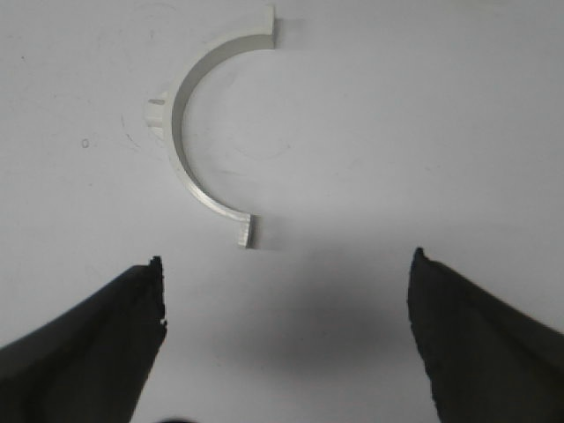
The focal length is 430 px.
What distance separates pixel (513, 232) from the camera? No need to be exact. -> approx. 27 cm
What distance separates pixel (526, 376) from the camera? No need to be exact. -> approx. 7 cm
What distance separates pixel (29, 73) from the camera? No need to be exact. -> approx. 30 cm
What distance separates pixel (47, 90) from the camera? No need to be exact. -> approx. 30 cm
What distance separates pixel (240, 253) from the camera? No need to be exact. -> approx. 27 cm
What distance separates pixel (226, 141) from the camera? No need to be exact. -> approx. 28 cm
